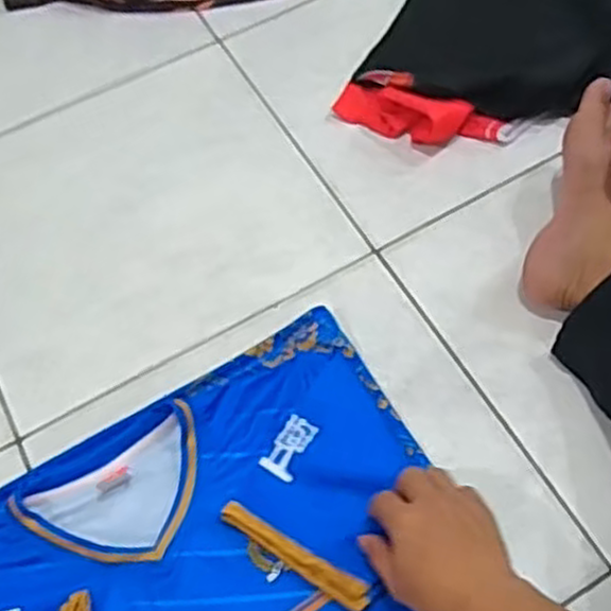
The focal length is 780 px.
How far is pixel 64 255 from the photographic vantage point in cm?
90.6

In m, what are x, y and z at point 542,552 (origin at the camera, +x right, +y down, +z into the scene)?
(0.205, 0.214, 0.649)

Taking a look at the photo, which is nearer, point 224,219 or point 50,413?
point 50,413

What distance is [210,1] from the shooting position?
111.3cm

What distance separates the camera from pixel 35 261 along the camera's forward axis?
0.91 metres

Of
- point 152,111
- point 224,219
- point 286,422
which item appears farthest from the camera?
point 152,111

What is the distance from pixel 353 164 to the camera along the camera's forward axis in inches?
36.29

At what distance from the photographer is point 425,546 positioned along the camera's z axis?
0.57 meters

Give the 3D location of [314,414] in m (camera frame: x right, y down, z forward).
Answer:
(0.010, 0.103, 0.742)

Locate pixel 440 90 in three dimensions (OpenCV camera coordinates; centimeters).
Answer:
(15.7, -24.7, 90.3)

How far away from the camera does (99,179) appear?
0.95 m

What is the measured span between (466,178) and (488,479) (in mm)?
359

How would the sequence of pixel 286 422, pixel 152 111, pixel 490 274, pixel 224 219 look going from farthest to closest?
pixel 152 111
pixel 224 219
pixel 490 274
pixel 286 422

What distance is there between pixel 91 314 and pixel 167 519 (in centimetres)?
24.6

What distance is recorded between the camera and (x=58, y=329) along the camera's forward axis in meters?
0.85

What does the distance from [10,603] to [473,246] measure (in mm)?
554

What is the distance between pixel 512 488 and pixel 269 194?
433 millimetres

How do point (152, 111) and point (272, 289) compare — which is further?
point (152, 111)

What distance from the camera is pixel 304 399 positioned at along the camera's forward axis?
0.75m

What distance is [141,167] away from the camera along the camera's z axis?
0.96 metres

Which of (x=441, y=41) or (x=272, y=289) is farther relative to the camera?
(x=441, y=41)

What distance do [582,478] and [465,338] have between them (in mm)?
182

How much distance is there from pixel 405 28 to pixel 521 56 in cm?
16.3
